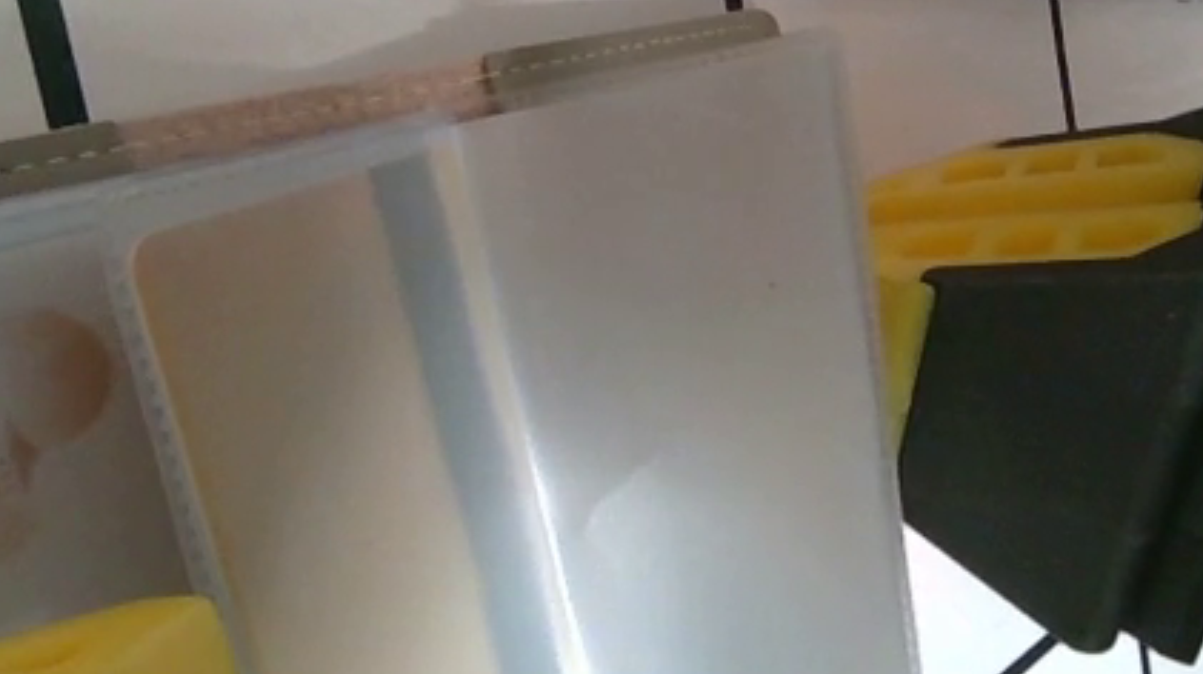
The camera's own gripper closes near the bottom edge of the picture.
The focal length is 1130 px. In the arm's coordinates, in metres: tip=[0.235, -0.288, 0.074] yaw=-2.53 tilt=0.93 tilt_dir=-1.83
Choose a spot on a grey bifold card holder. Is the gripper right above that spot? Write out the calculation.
Grey bifold card holder: pixel (467, 366)
Where the gripper would land: (419, 560)
Offset right in the image ≈ 0.007 m
Offset up in the image ≈ 0.022 m
Image right, in the arm's axes = (cos(yaw), sin(yaw)) = (cos(-2.53), sin(-2.53)) = (-0.819, -0.574)
Image up, in the arm's axes = (-sin(yaw), cos(yaw)) = (0.574, -0.819)
Move = offset right × image right + offset up × image up = 0.007 × (-0.819, -0.574) + 0.022 × (0.574, -0.819) = (0.007, -0.022) m
New position = tip + move = (0.235, -0.288) + (0.007, -0.022) = (0.242, -0.310) m
Distance to move = √(0.007² + (-0.022)²) = 0.023 m
Lined up (within 0.02 m)? 0.023 ≥ 0.02, so no
